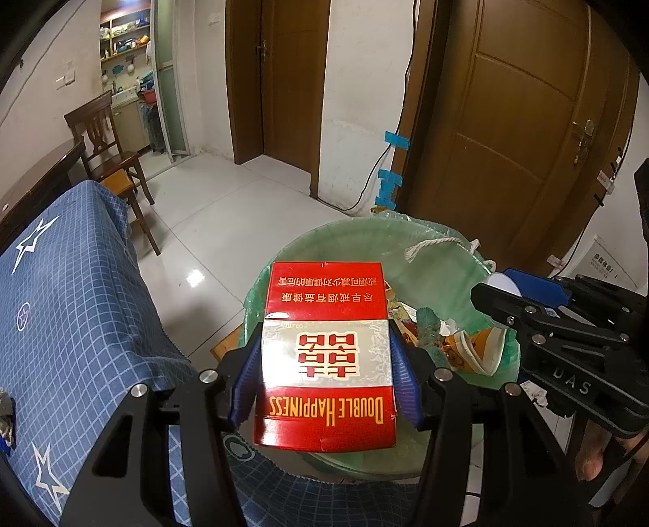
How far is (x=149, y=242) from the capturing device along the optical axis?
1.171 meters

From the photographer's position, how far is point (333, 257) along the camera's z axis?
0.281 m

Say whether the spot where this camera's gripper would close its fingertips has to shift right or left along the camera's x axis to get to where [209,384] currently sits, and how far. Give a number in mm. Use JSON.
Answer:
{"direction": "left", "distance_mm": 40}

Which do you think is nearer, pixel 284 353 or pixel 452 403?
pixel 452 403

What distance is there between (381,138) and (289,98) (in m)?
0.920

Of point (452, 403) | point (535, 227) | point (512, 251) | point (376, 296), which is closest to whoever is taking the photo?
point (452, 403)

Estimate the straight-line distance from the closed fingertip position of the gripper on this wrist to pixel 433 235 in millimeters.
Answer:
225

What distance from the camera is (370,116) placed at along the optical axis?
101.2 centimetres

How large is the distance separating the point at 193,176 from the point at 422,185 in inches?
70.12

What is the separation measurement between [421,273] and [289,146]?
1.858 meters

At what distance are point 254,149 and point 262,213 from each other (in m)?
0.876

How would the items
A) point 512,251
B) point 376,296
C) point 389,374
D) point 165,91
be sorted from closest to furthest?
1. point 389,374
2. point 376,296
3. point 512,251
4. point 165,91

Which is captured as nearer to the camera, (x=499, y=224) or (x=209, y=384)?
(x=209, y=384)

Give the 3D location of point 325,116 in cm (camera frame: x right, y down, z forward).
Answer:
(-1.4, -82.3, 114.9)

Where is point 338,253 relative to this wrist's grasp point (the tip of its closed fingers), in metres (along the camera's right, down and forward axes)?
(0.013, -0.055, 0.154)

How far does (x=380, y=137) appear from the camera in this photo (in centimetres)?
105.8

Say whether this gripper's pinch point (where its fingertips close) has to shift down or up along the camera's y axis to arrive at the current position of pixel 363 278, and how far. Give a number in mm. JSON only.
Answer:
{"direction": "up", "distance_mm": 31}

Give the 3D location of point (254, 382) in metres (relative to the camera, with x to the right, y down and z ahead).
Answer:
(-0.029, 0.044, 0.089)

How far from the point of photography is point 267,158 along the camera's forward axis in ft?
6.557

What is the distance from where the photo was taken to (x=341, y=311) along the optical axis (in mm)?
113

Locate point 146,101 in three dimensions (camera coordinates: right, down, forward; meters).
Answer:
(-1.944, -1.811, 1.663)

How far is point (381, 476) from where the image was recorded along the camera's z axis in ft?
0.364

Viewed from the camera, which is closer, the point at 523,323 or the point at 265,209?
the point at 523,323

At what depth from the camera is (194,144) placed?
1.980m

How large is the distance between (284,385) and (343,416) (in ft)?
0.088

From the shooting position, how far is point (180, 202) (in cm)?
154.2

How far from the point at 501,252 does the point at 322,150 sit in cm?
120.0
